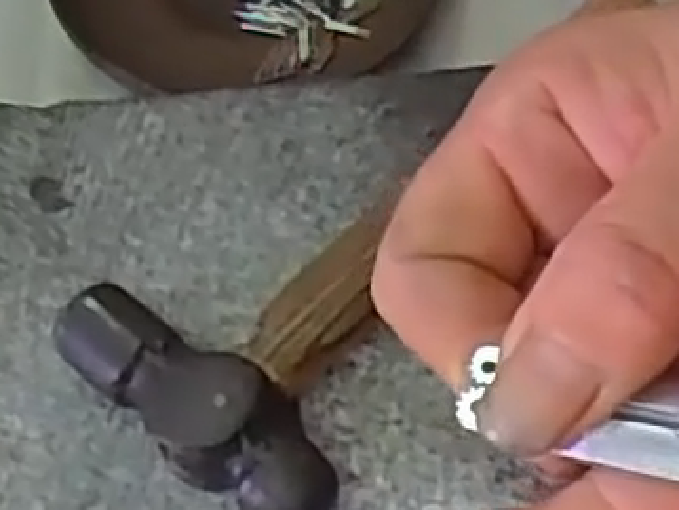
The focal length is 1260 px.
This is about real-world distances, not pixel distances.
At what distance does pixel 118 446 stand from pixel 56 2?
16.9 centimetres

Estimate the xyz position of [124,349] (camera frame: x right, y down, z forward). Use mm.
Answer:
(-42, 18, 251)

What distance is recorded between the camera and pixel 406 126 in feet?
0.98

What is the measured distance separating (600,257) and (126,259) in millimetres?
139

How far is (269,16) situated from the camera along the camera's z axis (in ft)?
1.26

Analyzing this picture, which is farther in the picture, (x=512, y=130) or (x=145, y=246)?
(x=145, y=246)

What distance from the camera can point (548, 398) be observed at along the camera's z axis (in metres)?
0.17

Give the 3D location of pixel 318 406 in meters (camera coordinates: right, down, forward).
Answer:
(-0.004, 0.031, 0.262)

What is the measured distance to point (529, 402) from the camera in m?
0.17

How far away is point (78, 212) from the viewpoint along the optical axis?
11.37 inches

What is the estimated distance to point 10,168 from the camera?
0.971 ft

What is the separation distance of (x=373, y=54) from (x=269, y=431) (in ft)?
0.54

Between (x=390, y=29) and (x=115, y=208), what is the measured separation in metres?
0.12

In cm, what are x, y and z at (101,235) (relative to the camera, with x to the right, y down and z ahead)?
(-5.2, -0.4, 28.5)

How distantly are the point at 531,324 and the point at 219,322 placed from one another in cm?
11.0

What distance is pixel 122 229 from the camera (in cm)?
28.6

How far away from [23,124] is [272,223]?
6.6 centimetres

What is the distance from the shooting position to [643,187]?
0.17 metres

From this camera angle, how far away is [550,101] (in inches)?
7.78

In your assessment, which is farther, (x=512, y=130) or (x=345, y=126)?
(x=345, y=126)
